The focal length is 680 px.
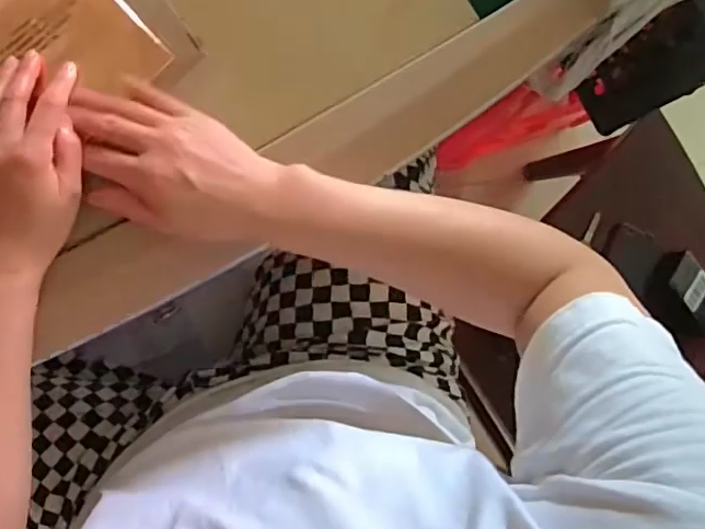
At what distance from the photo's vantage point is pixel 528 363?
33.8 centimetres

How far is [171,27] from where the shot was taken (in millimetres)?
434

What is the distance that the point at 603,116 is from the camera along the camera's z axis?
2.375ft

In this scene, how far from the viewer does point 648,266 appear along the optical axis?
0.925 m

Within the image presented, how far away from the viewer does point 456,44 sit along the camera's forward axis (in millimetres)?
480

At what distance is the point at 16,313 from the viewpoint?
381mm
